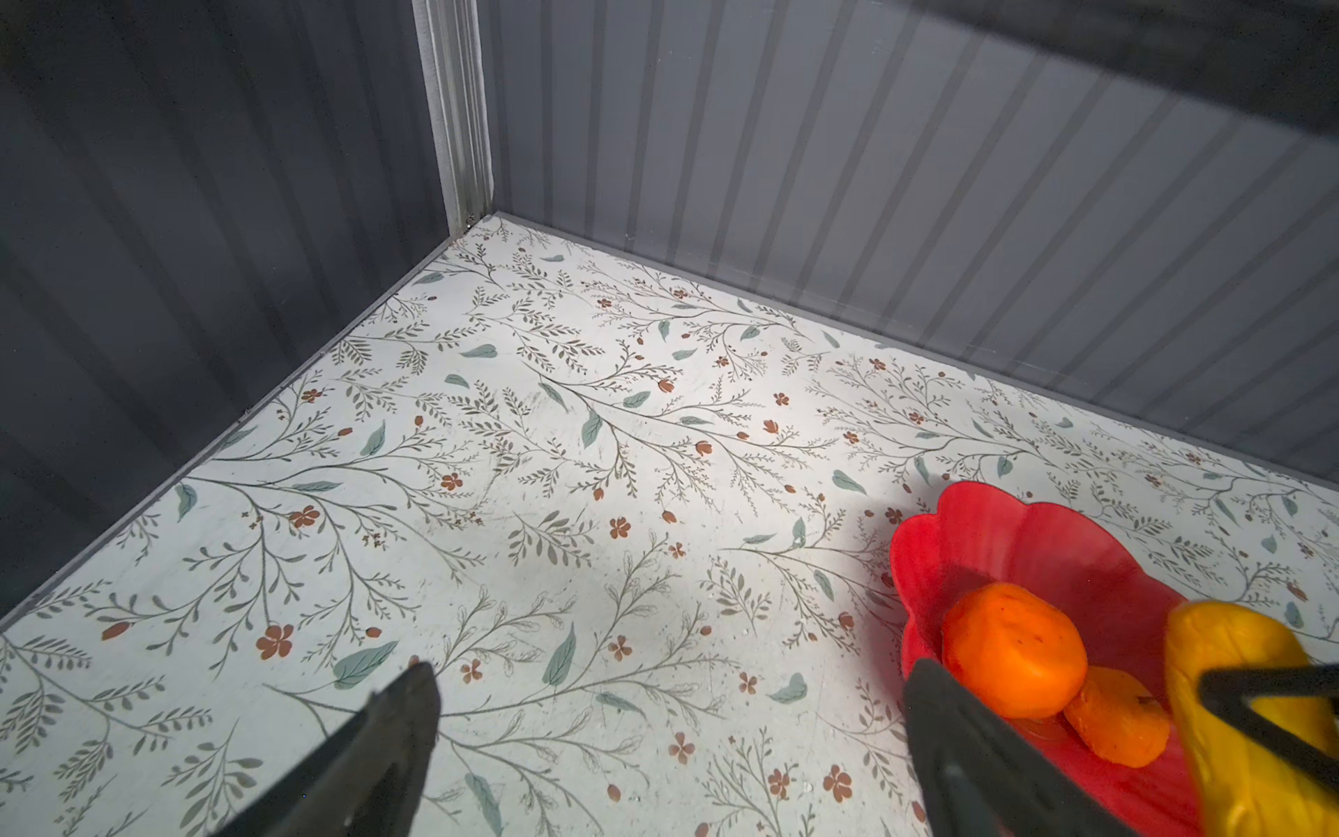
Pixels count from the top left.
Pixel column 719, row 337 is 0.0 cm above the table.
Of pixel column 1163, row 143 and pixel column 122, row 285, pixel column 1163, row 143 is higher.
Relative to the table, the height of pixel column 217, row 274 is 6.0 cm.
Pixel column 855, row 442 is 0.0 cm above the table.
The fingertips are 21.0 cm off the table.
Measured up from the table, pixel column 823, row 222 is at 8.6 cm.
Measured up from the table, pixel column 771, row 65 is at 20.6 cm.
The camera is 31.3 cm above the table.
